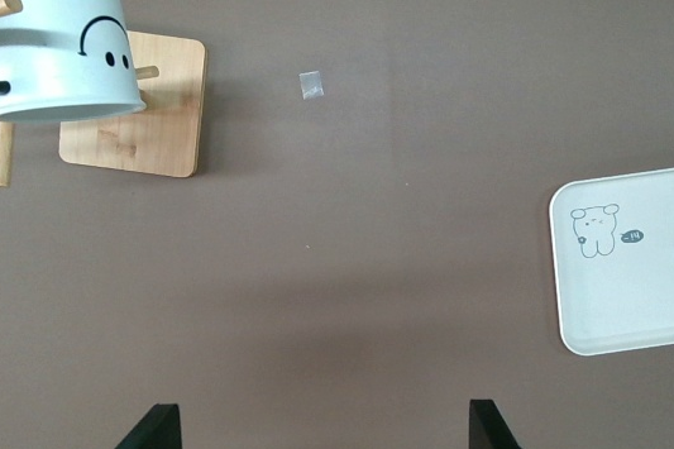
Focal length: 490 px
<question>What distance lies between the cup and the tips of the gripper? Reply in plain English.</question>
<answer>Measured from the fingertips, the cup is 274 millimeters away.</answer>
